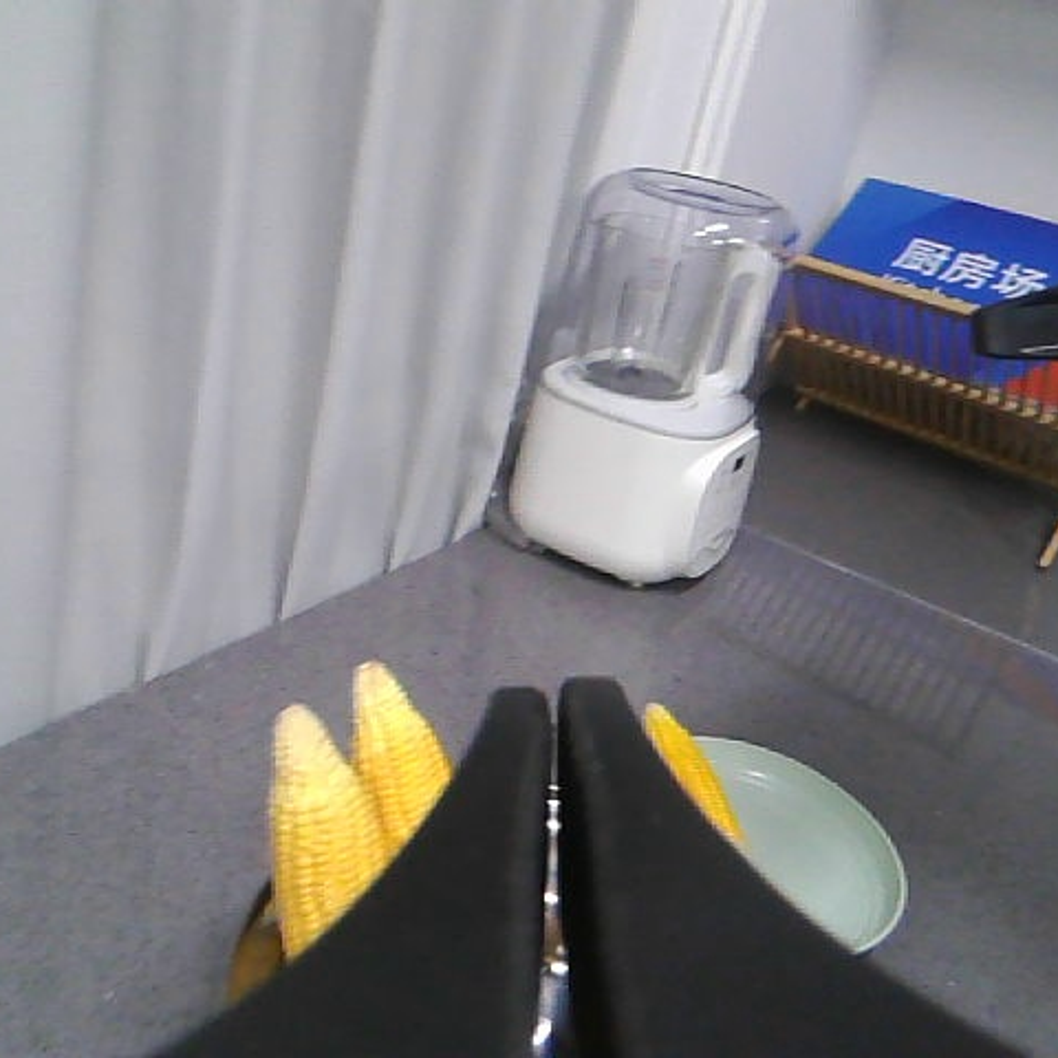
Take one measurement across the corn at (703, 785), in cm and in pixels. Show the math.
Actual size ≈ 11.8 cm
Endpoints: (648, 705), (742, 841)
Size in pixels = sqrt((742 - 648)^2 + (841 - 705)^2) = 165 px
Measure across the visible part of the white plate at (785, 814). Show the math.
Actual size ≈ 17.5 cm
Endpoints: (708, 737), (895, 924)
Size in pixels = sqrt((895 - 708)^2 + (924 - 737)^2) = 264 px
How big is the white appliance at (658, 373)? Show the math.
Actual size ≈ 37.4 cm
Endpoints: (606, 571), (710, 182)
Size in pixels = sqrt((710 - 606)^2 + (571 - 182)^2) = 403 px
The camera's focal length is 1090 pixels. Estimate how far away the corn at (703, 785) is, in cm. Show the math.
Distance from the camera = focal length * actual size / size in pixels = 1090 * 11.8 / 165 = 78.0 cm
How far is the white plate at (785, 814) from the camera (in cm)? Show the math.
Distance from the camera = focal length * actual size / size in pixels = 1090 * 17.5 / 264 = 72.3 cm
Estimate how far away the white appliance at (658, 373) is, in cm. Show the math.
Distance from the camera = focal length * actual size / size in pixels = 1090 * 37.4 / 403 = 101.2 cm
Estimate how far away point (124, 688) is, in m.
0.767
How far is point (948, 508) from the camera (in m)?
1.406
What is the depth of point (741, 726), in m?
0.867
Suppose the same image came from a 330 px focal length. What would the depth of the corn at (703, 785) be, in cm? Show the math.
Distance from the camera = focal length * actual size / size in pixels = 330 * 11.8 / 165 = 23.6 cm
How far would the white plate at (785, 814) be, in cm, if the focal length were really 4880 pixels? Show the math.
Distance from the camera = focal length * actual size / size in pixels = 4880 * 17.5 / 264 = 323.5 cm
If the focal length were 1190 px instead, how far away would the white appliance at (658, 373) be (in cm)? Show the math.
Distance from the camera = focal length * actual size / size in pixels = 1190 * 37.4 / 403 = 110.4 cm
